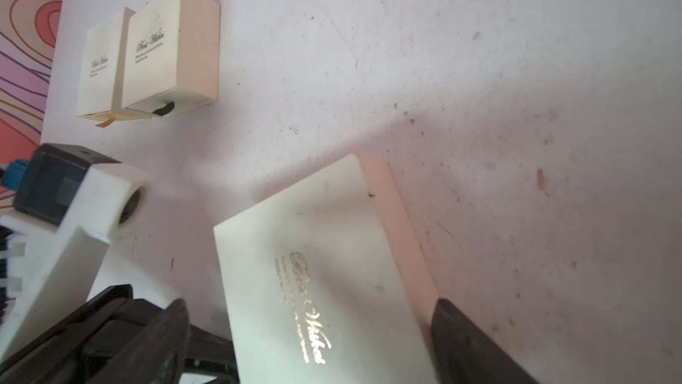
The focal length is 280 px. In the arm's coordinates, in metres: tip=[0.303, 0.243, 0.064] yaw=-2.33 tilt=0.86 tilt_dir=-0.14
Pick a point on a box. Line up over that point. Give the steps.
Box: at (173, 32)
Going straight down, the gripper lands at: (338, 302)
Offset right in the image: about -0.128 m
Offset up in the image: about 0.152 m
Image right, in the arm's axes = (cos(yaw), sin(yaw)) = (cos(-2.33), sin(-2.33)) = (-0.688, -0.725)
Image up, in the arm's axes = (-sin(yaw), cos(yaw)) = (0.725, -0.688)
Move = offset right * image right + offset up * image up = -0.128 * (-0.688, -0.725) + 0.152 * (0.725, -0.688) = (0.198, -0.012) m
Goal = tip + move = (0.303, 0.243) + (0.198, -0.012) = (0.501, 0.231) m
Length of the move = sqrt(0.198^2 + (-0.012)^2) = 0.198 m
Lined up before moving (within 0.02 m)? 0.198 >= 0.02, so no
